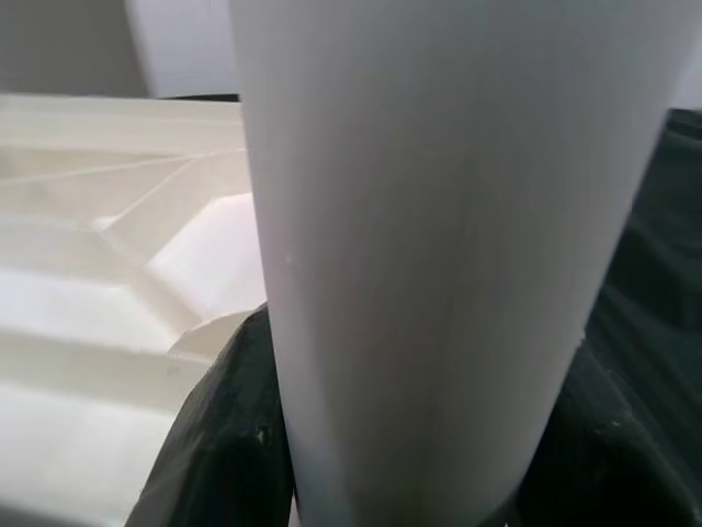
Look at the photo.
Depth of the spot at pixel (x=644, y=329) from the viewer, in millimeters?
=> ~236 mm.
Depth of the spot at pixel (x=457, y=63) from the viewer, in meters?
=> ~0.042 m.
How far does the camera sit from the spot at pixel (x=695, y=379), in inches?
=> ~8.2 in.
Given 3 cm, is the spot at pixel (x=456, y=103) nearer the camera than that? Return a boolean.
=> False
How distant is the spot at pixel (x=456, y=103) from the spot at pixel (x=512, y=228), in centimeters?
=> ~1.5 cm.
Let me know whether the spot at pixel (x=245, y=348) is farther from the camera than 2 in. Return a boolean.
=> True
